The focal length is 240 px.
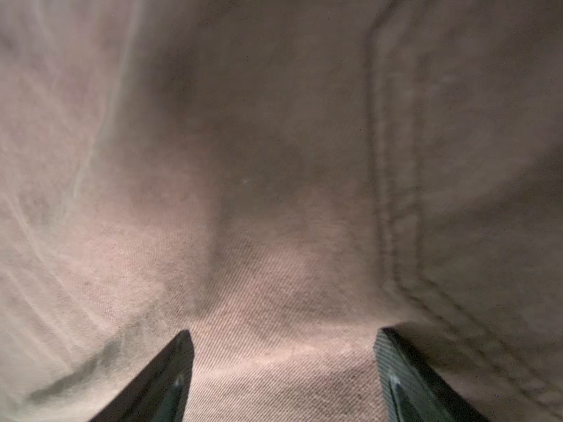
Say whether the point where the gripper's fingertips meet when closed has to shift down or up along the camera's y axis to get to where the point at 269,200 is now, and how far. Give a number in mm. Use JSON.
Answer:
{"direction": "up", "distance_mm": 53}

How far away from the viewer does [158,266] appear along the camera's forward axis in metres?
0.123

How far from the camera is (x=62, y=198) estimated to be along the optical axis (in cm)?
13.1

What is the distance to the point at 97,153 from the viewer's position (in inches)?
4.45

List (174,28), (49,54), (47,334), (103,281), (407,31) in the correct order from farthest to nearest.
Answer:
(47,334) → (103,281) → (49,54) → (174,28) → (407,31)

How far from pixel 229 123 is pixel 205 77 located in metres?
0.017

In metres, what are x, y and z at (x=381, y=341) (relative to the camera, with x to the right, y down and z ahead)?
(0.038, 0.046, 0.089)

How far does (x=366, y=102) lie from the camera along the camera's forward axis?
70 millimetres

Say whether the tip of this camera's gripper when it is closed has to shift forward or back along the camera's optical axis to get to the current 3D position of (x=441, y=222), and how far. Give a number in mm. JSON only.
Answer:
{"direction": "back", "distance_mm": 20}

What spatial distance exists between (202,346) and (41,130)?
13.1cm

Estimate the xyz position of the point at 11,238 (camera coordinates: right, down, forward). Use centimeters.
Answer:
(-17.8, 1.7, 15.8)

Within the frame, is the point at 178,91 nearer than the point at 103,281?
Yes

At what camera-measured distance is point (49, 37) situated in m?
0.100

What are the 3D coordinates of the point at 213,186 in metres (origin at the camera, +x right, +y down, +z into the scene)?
(-0.028, -0.010, 0.098)

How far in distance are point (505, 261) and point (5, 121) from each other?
0.231 m

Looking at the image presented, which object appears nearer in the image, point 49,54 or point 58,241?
point 49,54

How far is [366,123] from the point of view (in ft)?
0.236

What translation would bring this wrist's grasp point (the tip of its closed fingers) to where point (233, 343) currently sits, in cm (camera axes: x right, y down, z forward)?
(-2.3, 1.1, 2.0)

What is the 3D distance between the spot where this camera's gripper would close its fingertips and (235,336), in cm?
2.9

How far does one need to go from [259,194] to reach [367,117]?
45 millimetres

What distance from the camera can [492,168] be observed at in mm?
65

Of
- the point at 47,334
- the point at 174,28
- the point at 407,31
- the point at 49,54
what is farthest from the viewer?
the point at 47,334

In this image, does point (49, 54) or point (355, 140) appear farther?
point (49, 54)

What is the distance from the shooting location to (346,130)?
0.075 m

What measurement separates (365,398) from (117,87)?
160mm

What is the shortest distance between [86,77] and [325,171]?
10.8 cm

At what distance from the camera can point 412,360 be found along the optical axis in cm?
7.4
